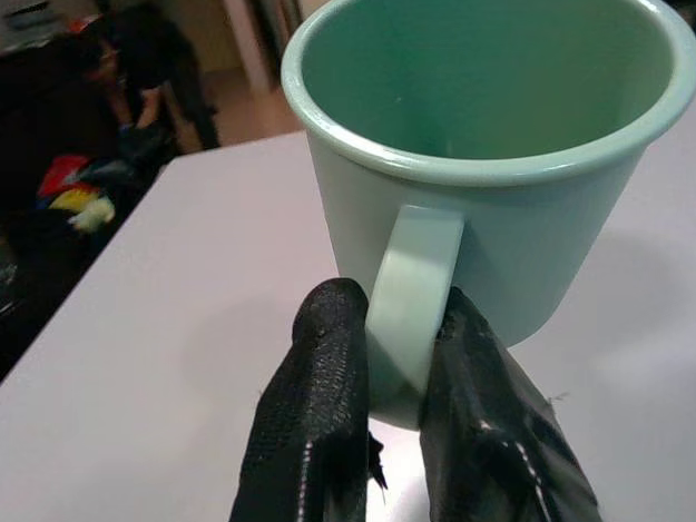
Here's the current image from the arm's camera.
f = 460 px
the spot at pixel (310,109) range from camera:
88 millimeters
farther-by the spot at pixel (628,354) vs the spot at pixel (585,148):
144 millimeters
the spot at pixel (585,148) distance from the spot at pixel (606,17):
53 millimeters
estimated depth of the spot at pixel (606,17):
104 millimeters
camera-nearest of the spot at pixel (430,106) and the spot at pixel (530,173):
The spot at pixel (530,173)
